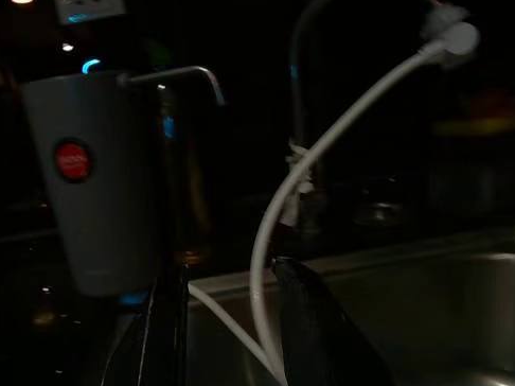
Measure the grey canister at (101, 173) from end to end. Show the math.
Physical size: about 23.3 cm
Opposite edges: (75, 75), (132, 291)
Size in pixels = sqrt((132 - 75)^2 + (291 - 75)^2) = 223 px
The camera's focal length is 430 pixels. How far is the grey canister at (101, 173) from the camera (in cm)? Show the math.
Depth = focal length * physical size / size in pixels = 430 * 23.3 / 223 = 44.9 cm
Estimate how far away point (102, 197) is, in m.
0.44
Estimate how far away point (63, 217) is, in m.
0.46
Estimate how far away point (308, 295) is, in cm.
8.7
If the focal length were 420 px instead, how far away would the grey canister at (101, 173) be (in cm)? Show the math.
Depth = focal length * physical size / size in pixels = 420 * 23.3 / 223 = 43.9 cm
